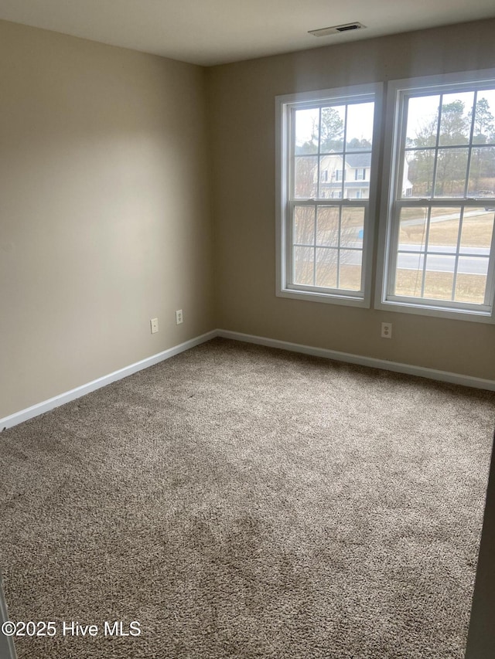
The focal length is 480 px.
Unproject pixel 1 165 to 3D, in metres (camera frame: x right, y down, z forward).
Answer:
(-1.43, -0.95, 2.80)

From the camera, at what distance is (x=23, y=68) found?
2826 mm

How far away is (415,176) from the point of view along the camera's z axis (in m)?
3.45

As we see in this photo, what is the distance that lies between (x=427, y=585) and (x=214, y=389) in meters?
2.03

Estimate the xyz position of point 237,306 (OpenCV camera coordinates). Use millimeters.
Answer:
(-99, -220, 4559)

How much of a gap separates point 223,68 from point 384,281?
2.24 meters

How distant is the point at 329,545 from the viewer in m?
2.01

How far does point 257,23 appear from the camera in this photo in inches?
115

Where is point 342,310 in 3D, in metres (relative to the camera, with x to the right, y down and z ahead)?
(0.78, -0.15, 3.97)

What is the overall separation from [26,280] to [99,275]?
0.57m

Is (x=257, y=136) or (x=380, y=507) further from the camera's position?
(x=257, y=136)

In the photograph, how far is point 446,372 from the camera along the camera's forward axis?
359 centimetres

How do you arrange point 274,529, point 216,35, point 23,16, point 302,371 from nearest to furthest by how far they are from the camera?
point 274,529 < point 23,16 < point 216,35 < point 302,371

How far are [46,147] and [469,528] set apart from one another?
10.3ft

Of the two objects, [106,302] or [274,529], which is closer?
[274,529]

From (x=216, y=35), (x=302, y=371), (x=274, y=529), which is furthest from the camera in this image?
(x=302, y=371)

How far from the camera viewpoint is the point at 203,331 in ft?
15.1

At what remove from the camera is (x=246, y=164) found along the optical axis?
13.6ft

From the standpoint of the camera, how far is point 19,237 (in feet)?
9.68

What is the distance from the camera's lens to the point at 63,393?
11.1 ft

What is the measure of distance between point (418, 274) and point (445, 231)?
14.3 inches

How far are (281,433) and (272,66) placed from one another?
2822mm

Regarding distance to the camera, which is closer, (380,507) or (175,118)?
(380,507)
